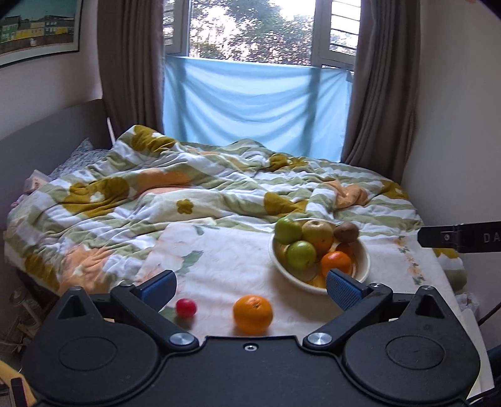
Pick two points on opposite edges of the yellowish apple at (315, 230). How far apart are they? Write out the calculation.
Physical span ≈ 6.3 cm
Edge pixels: (307, 221), (330, 246)
Span in the image = sqrt((330 - 307)^2 + (246 - 221)^2) = 34 px
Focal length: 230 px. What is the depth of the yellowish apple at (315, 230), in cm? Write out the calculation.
Depth = focal length * physical span / span in the image = 230 * 6.3 / 34 = 42.6 cm
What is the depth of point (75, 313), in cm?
7.2
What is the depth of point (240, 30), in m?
1.129
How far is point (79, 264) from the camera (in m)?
0.583
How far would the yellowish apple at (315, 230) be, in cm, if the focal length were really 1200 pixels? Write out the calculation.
Depth = focal length * physical span / span in the image = 1200 * 6.3 / 34 = 222.4 cm
